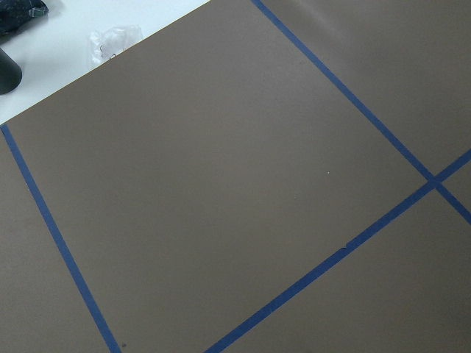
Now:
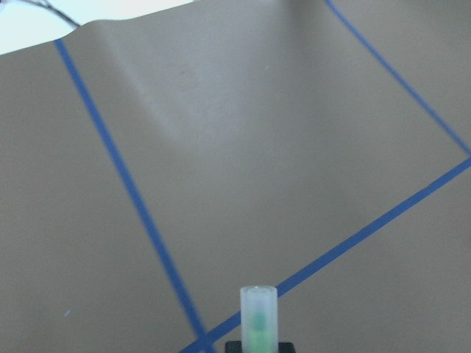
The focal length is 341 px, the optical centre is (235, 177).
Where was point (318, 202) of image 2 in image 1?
out of view
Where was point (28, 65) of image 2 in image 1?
[222, 20]
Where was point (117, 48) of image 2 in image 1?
out of view
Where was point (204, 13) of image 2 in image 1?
out of view
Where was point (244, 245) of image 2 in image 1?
[433, 130]
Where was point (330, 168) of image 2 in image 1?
out of view
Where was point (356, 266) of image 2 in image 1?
out of view
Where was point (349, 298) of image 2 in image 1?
out of view
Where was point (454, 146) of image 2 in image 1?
out of view
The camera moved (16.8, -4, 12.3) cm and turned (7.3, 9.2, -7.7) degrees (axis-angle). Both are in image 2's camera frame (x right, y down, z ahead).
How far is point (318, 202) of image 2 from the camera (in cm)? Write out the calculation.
Same point in image 1: out of view, so can't triangulate
Estimated depth ≈ 36.8 cm
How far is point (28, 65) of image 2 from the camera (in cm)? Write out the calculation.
Same point in image 1: (222, 20)
Lens distortion: small
Without the rotation = (222, 20) rotated by (-7.3, -9.2, 7.7) degrees = (186, 64)
Disparity in x = 186 - 28 = 158 px
Pixels from centre = 186 - 235 = -49 px
Depth = (focal length * move right - pixels from centre * move ahead) / disparity = (341 * 16.8 - (-49) * 12.3) / 158 = (5728.8 - (-602.7)) / 158 = 6331.5 / 158 = 40.1 cm
